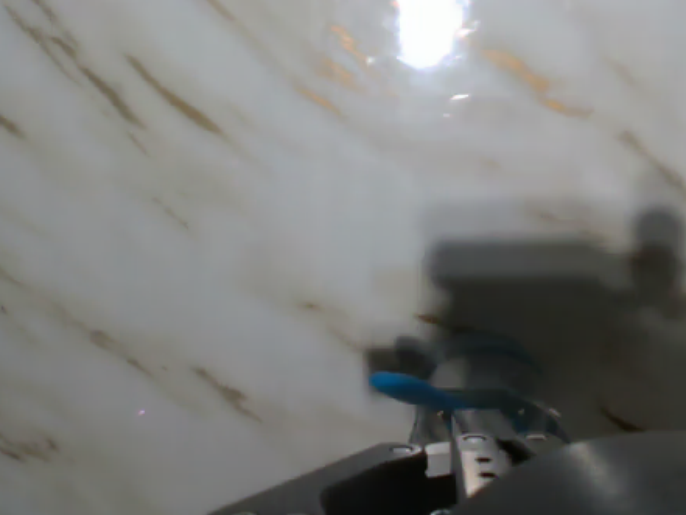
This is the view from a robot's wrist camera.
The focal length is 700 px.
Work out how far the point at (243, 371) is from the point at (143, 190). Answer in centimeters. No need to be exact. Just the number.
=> 13
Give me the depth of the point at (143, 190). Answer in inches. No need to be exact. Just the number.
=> 17
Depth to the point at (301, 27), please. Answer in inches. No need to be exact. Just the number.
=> 16
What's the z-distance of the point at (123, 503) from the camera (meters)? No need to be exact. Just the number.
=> 0.48
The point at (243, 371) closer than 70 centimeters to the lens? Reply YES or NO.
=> YES
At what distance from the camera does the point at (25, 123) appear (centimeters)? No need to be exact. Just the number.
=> 43
